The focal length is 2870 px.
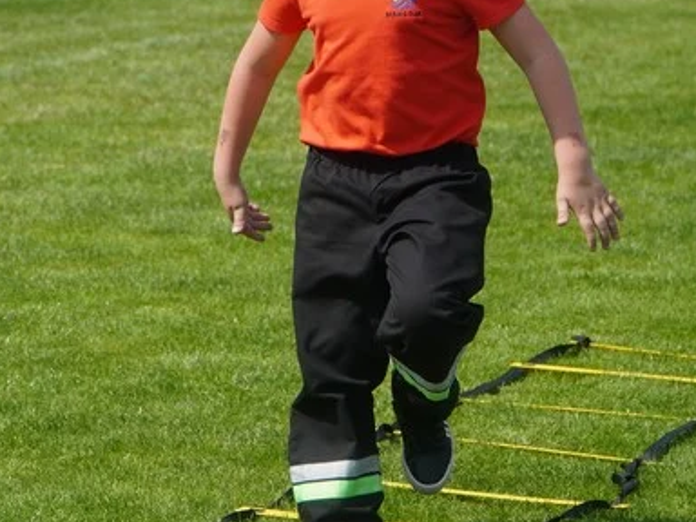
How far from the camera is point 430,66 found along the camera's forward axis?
6.16 metres

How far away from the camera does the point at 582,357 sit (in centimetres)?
815

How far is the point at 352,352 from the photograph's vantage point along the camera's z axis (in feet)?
20.3

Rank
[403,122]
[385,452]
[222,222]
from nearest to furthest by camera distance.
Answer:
[403,122] → [385,452] → [222,222]

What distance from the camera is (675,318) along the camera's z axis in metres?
8.67

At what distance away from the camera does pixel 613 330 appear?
27.9 feet

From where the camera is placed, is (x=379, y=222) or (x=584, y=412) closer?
(x=379, y=222)

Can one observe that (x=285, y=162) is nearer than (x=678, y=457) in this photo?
No

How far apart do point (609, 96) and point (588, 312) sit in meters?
3.85

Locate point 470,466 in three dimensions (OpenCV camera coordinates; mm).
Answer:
(296, 499, 7015)

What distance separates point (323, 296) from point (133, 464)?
0.93 meters

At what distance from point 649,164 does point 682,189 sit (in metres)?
0.51

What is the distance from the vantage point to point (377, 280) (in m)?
6.19

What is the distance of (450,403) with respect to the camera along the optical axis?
6.33 metres

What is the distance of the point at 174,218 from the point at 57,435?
280 centimetres

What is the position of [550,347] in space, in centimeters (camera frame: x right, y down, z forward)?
(58, 25, 827)

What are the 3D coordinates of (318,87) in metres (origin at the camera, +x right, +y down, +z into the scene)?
(-0.07, -0.38, 6.25)

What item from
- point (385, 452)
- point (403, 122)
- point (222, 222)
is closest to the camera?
point (403, 122)

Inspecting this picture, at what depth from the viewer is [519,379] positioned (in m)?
7.88

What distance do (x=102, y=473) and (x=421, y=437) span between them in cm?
86

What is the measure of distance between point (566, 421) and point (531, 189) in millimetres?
3265

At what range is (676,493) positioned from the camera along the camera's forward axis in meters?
6.74

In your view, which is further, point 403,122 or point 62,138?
point 62,138
